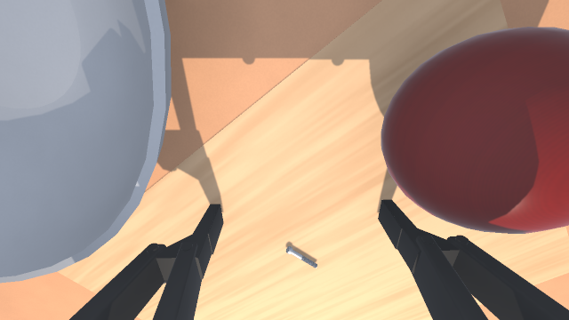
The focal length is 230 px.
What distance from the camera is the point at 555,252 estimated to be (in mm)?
152

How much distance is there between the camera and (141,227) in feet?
0.470

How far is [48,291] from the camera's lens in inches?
6.76

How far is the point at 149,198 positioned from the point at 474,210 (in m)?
0.151

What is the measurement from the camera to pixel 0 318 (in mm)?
188

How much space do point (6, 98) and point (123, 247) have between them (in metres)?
0.101

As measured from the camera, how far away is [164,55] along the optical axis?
0.171 ft

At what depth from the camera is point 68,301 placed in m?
0.177

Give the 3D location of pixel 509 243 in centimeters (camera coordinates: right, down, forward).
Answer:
(14.8, 5.5, 14.8)

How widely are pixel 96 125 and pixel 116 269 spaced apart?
0.374ft

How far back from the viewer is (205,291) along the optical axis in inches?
6.72

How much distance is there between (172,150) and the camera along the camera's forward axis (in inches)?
4.74

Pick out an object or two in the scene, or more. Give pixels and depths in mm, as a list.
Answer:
- bolt (300, 257): 150 mm
- ball (486, 132): 55 mm

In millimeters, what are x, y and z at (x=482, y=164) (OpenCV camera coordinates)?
(50, 1, 57)
